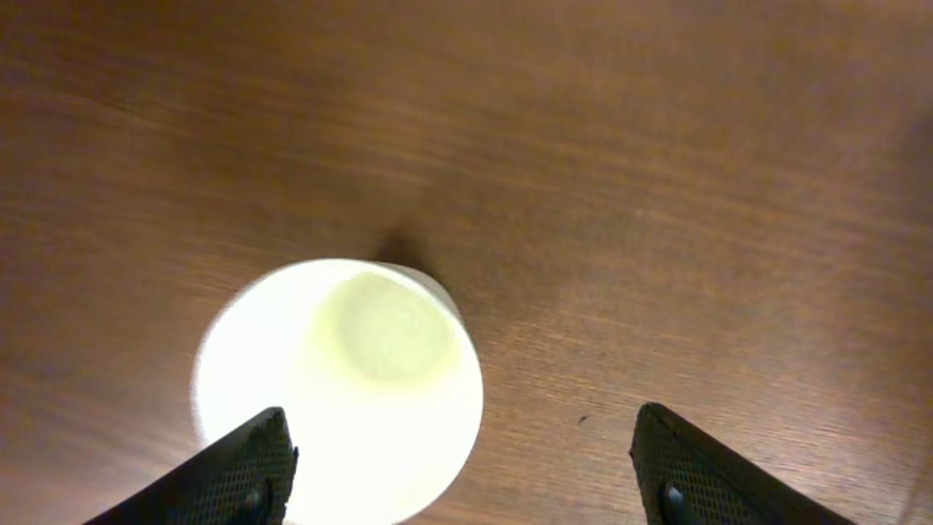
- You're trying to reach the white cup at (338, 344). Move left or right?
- left
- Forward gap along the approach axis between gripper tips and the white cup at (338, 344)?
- around 9.7cm
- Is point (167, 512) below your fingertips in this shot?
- yes
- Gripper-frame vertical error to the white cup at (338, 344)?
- down by 4.9cm
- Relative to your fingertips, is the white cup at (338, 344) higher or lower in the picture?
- higher
